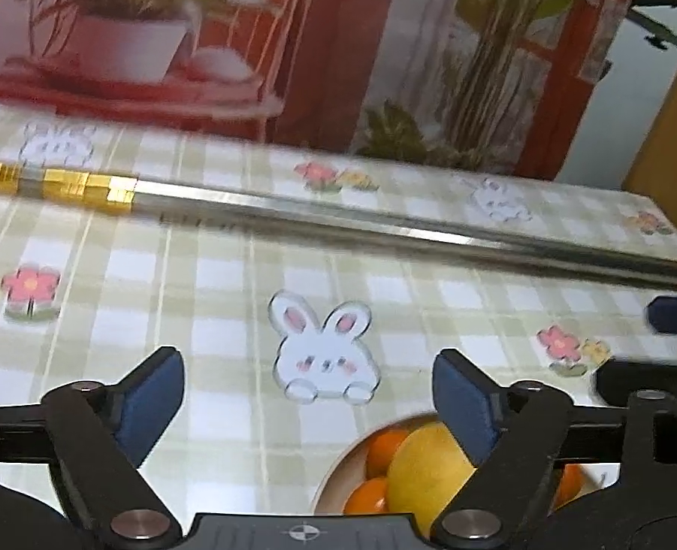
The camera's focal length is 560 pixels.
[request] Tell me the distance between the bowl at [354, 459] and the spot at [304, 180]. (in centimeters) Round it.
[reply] 30cm.
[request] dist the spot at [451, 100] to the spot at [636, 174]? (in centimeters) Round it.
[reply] 30cm.
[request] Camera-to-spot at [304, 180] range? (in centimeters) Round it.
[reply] 52cm.
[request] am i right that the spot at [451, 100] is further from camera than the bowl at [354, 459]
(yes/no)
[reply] Yes.
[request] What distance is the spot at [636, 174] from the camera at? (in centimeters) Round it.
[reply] 73cm.
